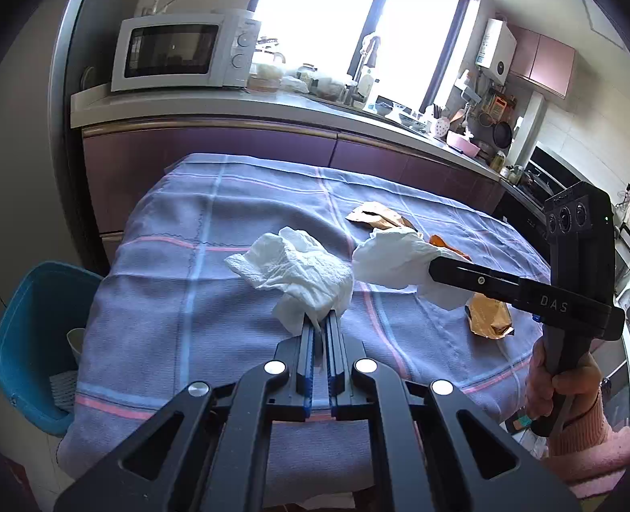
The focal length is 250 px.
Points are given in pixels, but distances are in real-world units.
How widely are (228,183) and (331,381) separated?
0.30 m

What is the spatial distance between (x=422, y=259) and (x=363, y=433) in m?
0.13

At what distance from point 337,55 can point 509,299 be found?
1459 mm

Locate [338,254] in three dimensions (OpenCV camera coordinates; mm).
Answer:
(26, -2, 276)

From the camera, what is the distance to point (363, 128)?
0.69 m

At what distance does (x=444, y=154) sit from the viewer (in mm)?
916

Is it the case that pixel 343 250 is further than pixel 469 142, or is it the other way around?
pixel 469 142

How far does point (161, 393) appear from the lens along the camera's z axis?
0.12 m

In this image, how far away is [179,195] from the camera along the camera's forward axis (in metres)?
0.26

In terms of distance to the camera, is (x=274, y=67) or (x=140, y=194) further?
(x=274, y=67)

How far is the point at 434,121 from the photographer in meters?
1.40

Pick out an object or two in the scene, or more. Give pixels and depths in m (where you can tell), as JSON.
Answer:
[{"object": "crumpled white paper towel", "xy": [293, 269], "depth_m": 0.126}, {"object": "tablecloth", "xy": [174, 277], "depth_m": 0.184}, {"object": "smooth blue plastic bin", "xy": [30, 341]}]

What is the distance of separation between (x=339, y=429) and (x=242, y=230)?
0.685 feet

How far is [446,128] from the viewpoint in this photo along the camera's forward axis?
141.0cm

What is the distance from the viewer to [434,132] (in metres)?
1.43

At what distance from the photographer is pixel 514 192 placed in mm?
1230

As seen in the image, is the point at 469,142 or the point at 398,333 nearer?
the point at 398,333

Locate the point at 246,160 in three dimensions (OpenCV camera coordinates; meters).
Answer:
(-0.117, -0.161, 0.386)
